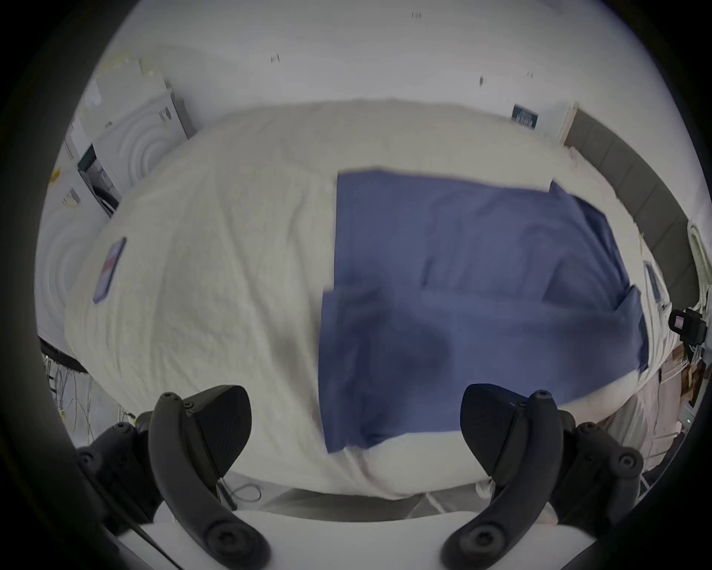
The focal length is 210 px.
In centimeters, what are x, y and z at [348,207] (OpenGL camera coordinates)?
(-1.2, 10.9, -28.1)

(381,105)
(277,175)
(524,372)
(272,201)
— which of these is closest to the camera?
(524,372)

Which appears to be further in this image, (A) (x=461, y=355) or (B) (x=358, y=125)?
(B) (x=358, y=125)

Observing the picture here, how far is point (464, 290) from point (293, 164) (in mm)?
366

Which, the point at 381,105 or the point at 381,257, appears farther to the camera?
the point at 381,105

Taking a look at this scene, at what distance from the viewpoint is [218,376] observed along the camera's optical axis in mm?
177

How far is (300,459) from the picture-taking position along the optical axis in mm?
143

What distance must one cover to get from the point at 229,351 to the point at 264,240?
0.15 m

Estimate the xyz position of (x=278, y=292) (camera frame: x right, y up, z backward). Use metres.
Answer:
(-0.086, -0.008, -0.221)

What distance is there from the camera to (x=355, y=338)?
0.20 meters

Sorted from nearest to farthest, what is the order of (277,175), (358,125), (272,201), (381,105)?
(272,201), (277,175), (358,125), (381,105)

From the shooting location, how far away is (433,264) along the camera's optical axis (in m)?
0.23

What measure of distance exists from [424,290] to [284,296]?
151 millimetres

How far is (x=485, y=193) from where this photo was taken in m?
0.30

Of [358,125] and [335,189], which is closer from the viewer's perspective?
[335,189]

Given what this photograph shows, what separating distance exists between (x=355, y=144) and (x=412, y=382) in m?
0.44

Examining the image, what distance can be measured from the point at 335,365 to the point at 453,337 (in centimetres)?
11.9

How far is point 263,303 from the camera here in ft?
0.70

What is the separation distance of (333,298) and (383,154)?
12.41 inches

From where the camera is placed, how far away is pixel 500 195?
0.30 meters

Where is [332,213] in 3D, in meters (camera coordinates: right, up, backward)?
(-0.034, 0.100, -0.277)

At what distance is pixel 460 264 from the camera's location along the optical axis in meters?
0.23

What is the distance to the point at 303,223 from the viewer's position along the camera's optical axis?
0.27 metres
